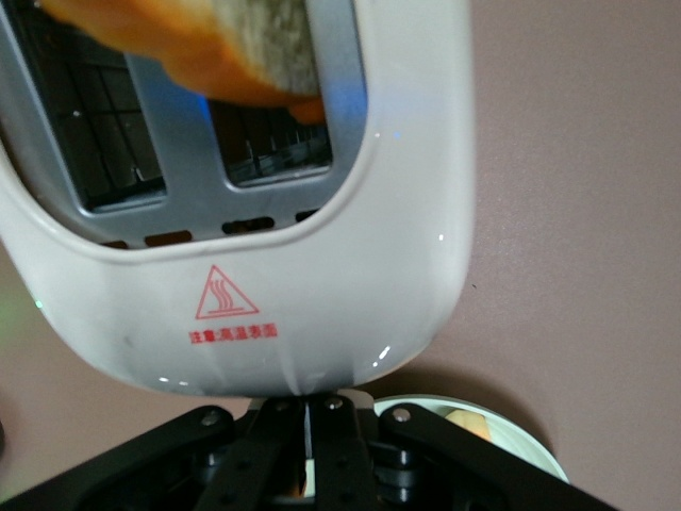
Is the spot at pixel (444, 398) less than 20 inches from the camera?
yes

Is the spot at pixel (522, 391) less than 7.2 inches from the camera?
no

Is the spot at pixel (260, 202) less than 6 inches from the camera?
yes

